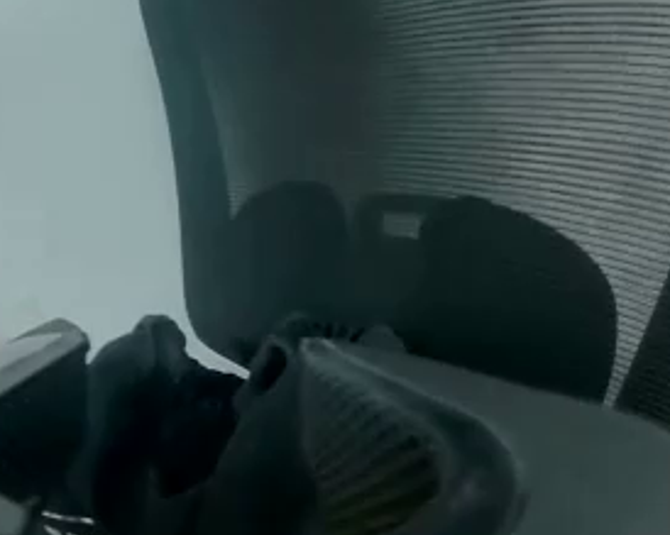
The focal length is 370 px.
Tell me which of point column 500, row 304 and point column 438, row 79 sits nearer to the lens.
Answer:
Looking at point column 500, row 304 and point column 438, row 79, what sits nearer the lens is point column 438, row 79.
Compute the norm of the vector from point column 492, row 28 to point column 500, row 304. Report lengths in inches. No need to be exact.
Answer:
Straight-line distance, point column 492, row 28 to point column 500, row 304: 6 in.
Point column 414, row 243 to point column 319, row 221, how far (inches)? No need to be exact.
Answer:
Between point column 414, row 243 and point column 319, row 221, the distance is 3 in.
